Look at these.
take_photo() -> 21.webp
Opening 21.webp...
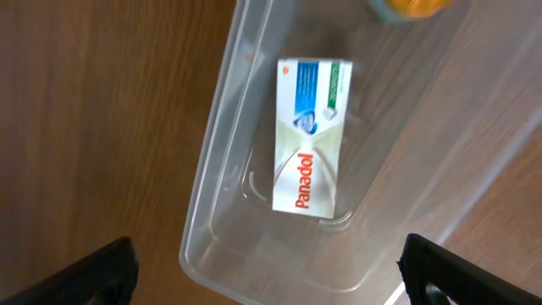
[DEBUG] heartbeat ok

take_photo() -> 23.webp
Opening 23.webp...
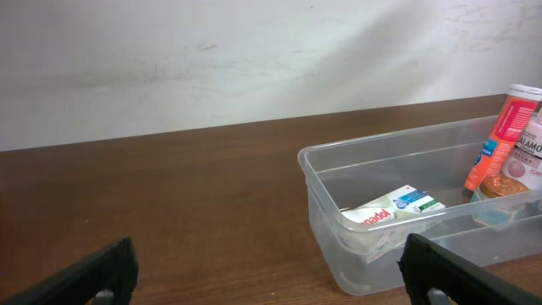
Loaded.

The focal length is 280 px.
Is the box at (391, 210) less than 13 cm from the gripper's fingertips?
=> Nope.
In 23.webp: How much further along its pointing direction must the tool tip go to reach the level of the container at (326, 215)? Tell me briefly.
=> I'd say 10.5 cm.
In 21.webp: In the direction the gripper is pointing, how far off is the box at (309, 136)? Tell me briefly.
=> 12.3 cm from the fingertips.
